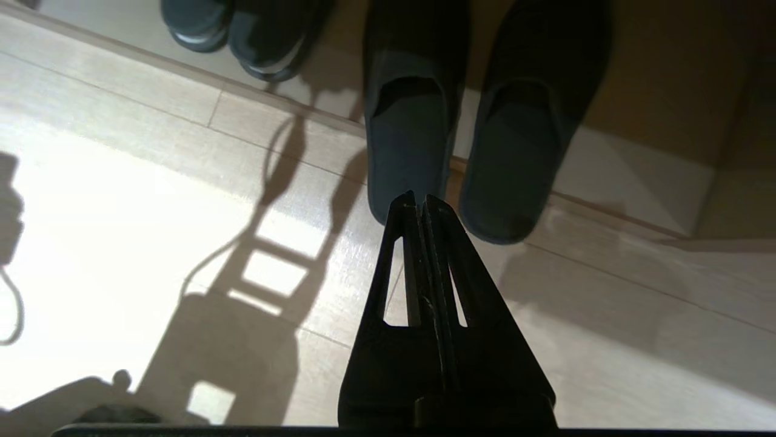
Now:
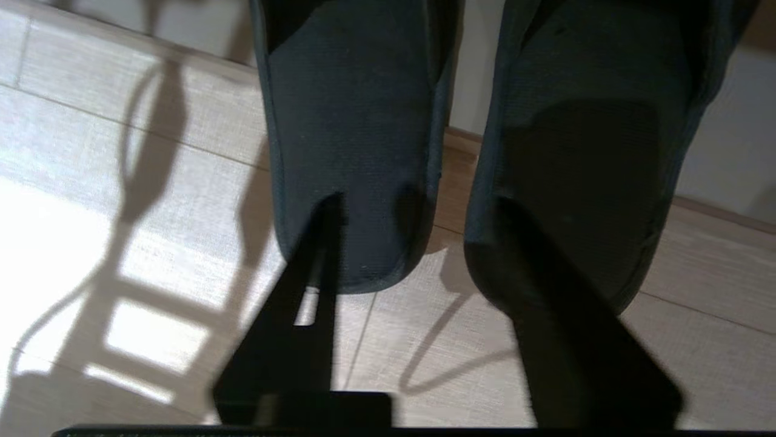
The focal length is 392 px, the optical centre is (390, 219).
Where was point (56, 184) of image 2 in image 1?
[223, 181]
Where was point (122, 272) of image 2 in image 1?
[257, 234]
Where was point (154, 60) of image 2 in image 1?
[289, 115]
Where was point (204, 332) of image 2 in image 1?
[304, 272]
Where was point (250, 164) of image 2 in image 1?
[339, 174]
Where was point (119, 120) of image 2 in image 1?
[265, 147]
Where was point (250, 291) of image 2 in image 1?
[333, 247]
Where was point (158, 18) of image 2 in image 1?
[317, 98]
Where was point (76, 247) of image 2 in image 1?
[231, 219]
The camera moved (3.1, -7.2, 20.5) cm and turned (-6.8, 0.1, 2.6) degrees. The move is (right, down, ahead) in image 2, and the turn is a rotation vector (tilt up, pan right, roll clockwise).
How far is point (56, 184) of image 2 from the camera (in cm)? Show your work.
In image 1: (223, 181)
Lens distortion: small
Corrected for the turn = (223, 181) rotated by (6.8, -0.1, -2.6) degrees = (217, 141)
Shift in x = 217 - 56 = 161 px
Pixels from centre = 217 - 390 = -173 px
Depth = (focal length · move right - pixels from centre · move ahead) / shift = (392 · 3.1 - (-173) · 20.5) / 161 = (1215.2 - (-3546.5)) / 161 = 4761.7 / 161 = 29.6 cm
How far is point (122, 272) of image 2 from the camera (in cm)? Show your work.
In image 1: (257, 234)
Lens distortion: small
Corrected for the turn = (257, 234) rotated by (6.8, -0.1, -2.6) degrees = (256, 193)
Shift in x = 256 - 122 = 134 px
Pixels from centre = 256 - 390 = -134 px
Depth = (focal length · move right - pixels from centre · move ahead) / shift = (392 · 3.1 - (-134) · 20.5) / 134 = (1215.2 - (-2747)) / 134 = 3962.2 / 134 = 29.6 cm
